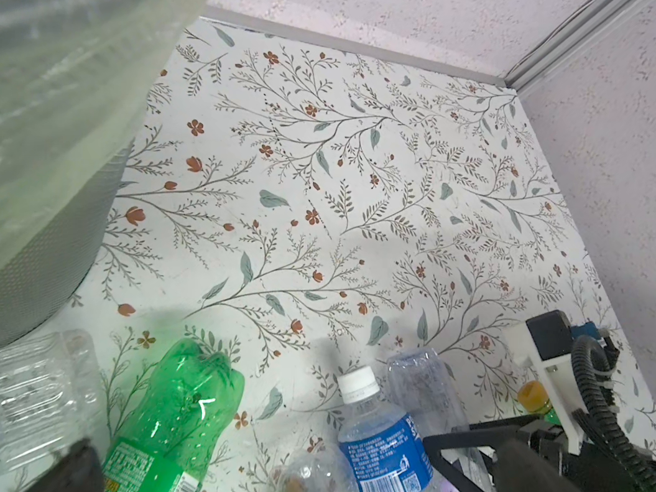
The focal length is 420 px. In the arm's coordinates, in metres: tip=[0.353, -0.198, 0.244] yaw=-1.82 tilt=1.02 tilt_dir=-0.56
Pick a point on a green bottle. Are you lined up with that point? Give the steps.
Green bottle: at (160, 454)
Going straight down, the gripper lands at: (170, 464)
Error right in the image ≈ -0.006 m
Error up in the image ≈ 0.005 m
Image right, in the arm's axes = (cos(yaw), sin(yaw)) = (cos(-1.82), sin(-1.82)) = (-0.247, -0.969)
Image up, in the arm's axes = (-sin(yaw), cos(yaw)) = (0.969, -0.247)
Move = error right × image right + error up × image up = -0.006 × (-0.247, -0.969) + 0.005 × (0.969, -0.247) = (0.006, 0.005) m
Goal = tip + move = (0.353, -0.198) + (0.006, 0.005) = (0.359, -0.193) m
Length of the move = √(0.006² + 0.005²) = 0.008 m
Lined up (within 0.02 m)? 0.008 < 0.02, so yes
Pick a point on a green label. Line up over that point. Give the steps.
Green label: at (151, 491)
Going straight down, the gripper lands at: (170, 464)
Error right in the image ≈ -0.008 m
Error up in the image ≈ -0.012 m
Image right, in the arm's axes = (cos(yaw), sin(yaw)) = (cos(-1.82), sin(-1.82)) = (-0.247, -0.969)
Image up, in the arm's axes = (-sin(yaw), cos(yaw)) = (0.969, -0.247)
Move = error right × image right + error up × image up = -0.008 × (-0.247, -0.969) + (-0.012) × (0.969, -0.247) = (-0.010, 0.011) m
Goal = tip + move = (0.353, -0.198) + (-0.010, 0.011) = (0.343, -0.187) m
Length of the move = √((-0.010)² + 0.011²) = 0.015 m
Lined up before the move (within 0.02 m)? 0.015 < 0.02, so yes
